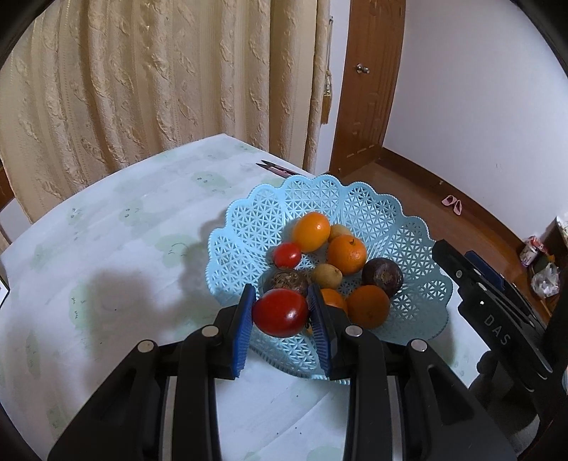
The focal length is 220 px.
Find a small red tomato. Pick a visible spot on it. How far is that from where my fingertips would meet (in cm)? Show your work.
Where the fingertips would meet: pixel (281, 290), depth ≈ 13.1 cm
Small red tomato: pixel (287, 255), depth ≈ 20.4 cm
Forward = object depth − fingertip depth = 20.4 − 13.1 = 7.3 cm
Right of the fingertips ≈ 0.5 cm
Down from the fingertips ≈ -1.5 cm
Distance = √(forward² + right² + down²) = √(7.3² + 0.5² + (-1.5)²) = 7.5 cm
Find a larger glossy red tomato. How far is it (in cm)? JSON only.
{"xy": [280, 312], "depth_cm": 10.1}
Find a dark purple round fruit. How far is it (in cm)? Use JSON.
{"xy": [382, 277], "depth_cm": 18.4}
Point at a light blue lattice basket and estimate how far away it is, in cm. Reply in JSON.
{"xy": [249, 227], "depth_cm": 21.4}
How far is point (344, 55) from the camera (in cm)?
93.4
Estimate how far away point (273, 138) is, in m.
0.848
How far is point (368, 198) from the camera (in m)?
0.238
